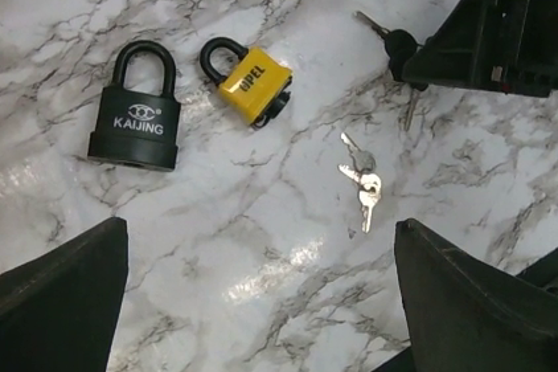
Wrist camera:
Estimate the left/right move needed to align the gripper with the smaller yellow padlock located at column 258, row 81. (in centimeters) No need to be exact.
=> Roughly 1cm to the left.
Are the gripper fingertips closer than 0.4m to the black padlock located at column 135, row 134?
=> yes
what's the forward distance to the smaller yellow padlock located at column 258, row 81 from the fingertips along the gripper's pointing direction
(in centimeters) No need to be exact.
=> Something like 20cm.
